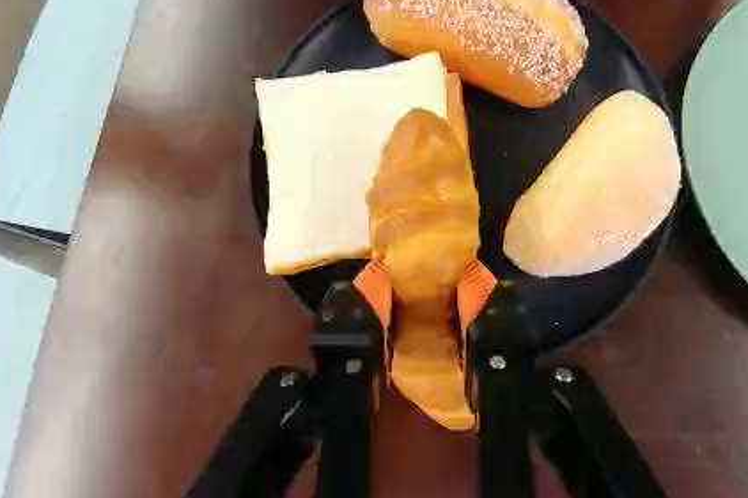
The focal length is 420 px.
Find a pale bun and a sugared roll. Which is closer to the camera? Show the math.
Pale bun: pixel (598, 188), depth ≈ 20.6 cm
Sugared roll: pixel (479, 18), depth ≈ 22.7 cm
Comparison: 20.6 < 22.7
Closer to the camera: pale bun
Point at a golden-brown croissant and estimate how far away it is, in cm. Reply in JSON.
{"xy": [422, 199], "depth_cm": 17.1}
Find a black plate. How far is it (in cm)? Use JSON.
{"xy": [564, 314], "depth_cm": 23.4}
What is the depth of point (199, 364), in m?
0.247
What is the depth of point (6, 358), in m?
1.011
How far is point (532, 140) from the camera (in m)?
0.270
